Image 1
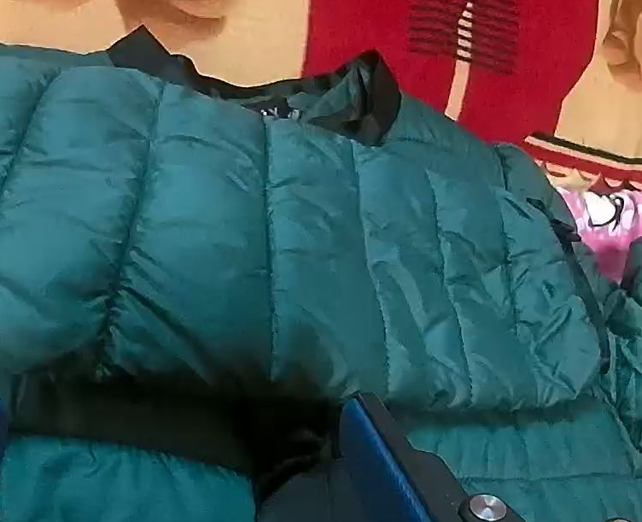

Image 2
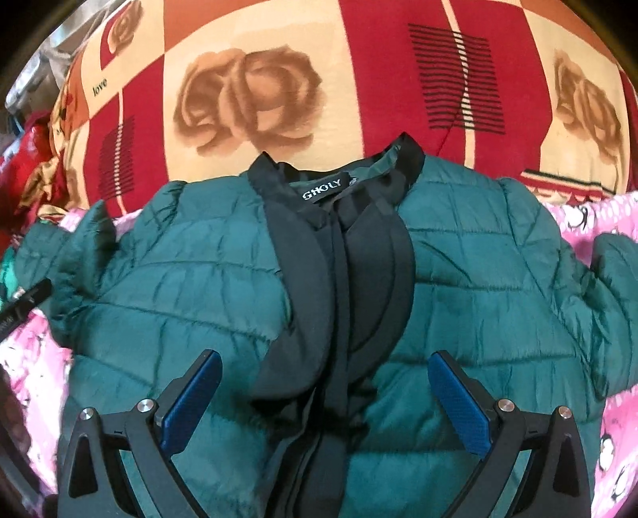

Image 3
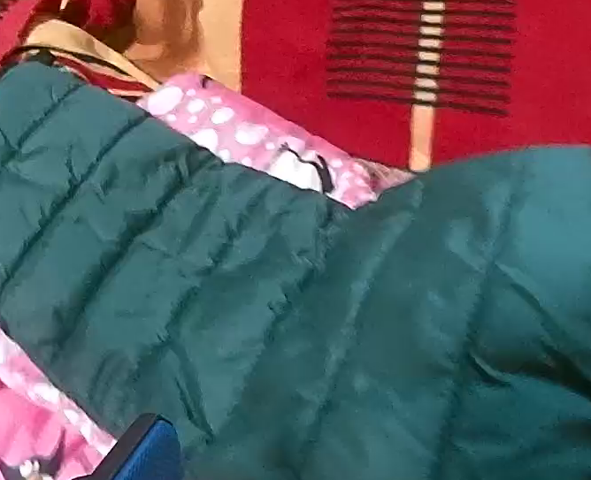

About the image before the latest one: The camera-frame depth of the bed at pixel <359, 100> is 20.6 centimetres.
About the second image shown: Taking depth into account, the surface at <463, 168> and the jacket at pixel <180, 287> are 27.0 centimetres apart.
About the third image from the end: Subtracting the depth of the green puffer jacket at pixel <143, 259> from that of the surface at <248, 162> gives 5.3 centimetres.
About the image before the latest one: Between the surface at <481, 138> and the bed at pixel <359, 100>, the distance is 14.2 centimetres.
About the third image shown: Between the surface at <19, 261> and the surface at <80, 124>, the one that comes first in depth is the surface at <19, 261>.
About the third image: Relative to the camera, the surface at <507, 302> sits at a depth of 14.6 centimetres.
